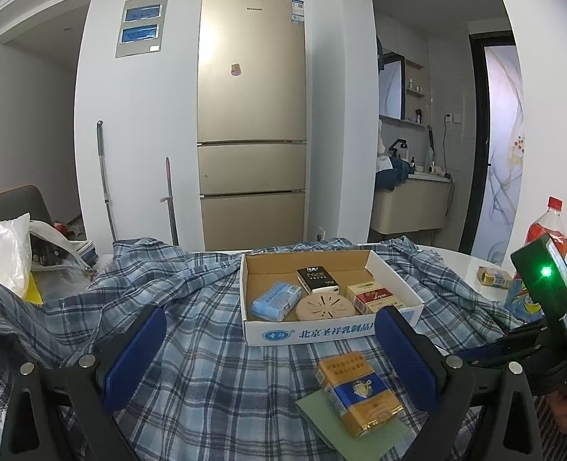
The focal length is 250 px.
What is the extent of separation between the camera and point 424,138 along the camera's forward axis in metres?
1.957

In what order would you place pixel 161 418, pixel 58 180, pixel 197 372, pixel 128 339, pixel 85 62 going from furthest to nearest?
pixel 58 180 → pixel 85 62 → pixel 197 372 → pixel 161 418 → pixel 128 339

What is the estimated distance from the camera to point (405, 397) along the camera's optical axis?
0.198 metres

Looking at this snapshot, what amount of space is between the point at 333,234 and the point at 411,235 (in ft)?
3.688

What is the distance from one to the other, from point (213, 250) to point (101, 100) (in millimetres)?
1287

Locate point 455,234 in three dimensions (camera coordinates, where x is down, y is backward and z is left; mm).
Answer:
(31, -1851, -1518)

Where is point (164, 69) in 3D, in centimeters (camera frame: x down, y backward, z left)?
(-105.2, -125.9, 75.5)

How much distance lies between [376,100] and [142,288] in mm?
1506

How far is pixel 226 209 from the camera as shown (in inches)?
46.95

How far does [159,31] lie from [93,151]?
3.072ft

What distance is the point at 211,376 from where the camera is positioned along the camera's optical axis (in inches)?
8.78

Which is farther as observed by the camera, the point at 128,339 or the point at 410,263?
the point at 410,263

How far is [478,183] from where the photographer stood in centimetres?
157.5

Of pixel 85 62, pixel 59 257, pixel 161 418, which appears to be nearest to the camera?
pixel 161 418

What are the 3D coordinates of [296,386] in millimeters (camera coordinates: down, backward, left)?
(160, -223, -15)

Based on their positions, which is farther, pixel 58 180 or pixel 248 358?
pixel 58 180

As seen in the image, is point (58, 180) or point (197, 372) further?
point (58, 180)

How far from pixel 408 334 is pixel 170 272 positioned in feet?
1.386

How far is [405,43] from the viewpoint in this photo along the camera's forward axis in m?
1.596

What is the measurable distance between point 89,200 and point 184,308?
5.339ft

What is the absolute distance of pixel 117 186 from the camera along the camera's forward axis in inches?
55.85

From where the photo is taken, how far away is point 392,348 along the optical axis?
8.9 centimetres

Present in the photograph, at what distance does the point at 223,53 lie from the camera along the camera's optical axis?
3.059 feet
